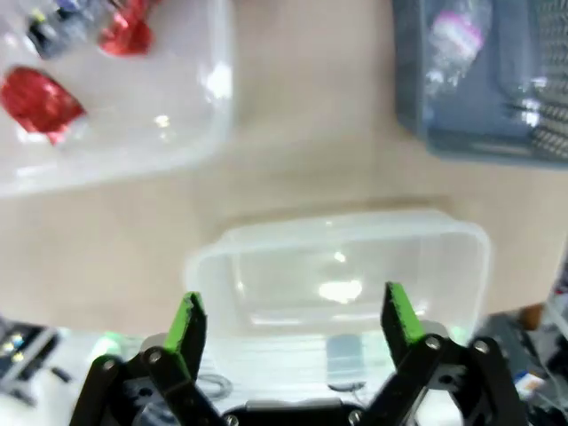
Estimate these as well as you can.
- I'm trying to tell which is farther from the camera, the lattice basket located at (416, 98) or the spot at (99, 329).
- The spot at (99, 329).
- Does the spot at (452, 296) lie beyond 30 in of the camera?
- No.
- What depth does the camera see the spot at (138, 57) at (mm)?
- Around 332 mm.
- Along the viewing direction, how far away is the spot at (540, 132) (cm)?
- Around 31 cm.
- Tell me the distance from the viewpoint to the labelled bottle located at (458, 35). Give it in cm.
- Around 27 cm.
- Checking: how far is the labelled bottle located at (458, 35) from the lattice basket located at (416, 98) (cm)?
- Around 13 cm.
